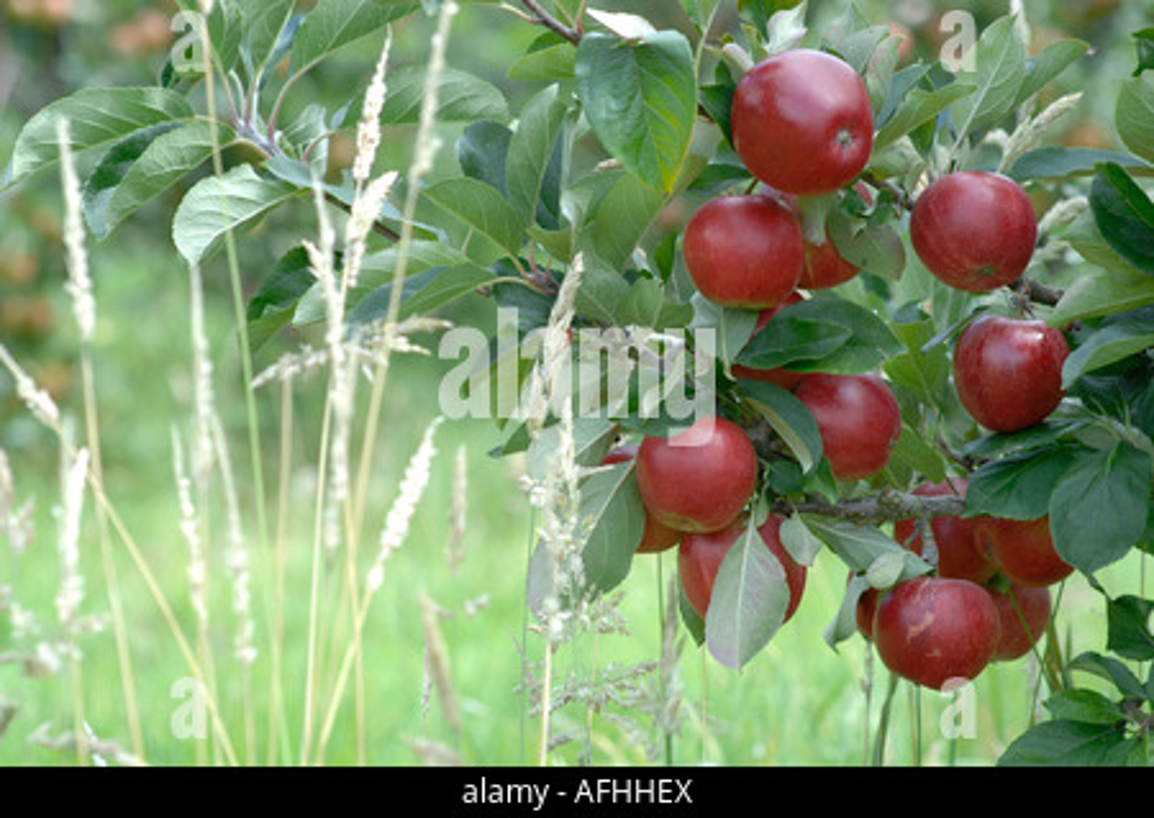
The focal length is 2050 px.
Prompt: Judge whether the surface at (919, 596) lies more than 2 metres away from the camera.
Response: no

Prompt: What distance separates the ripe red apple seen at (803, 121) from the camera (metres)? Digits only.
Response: 0.979

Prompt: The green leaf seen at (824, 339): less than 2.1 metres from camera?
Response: yes

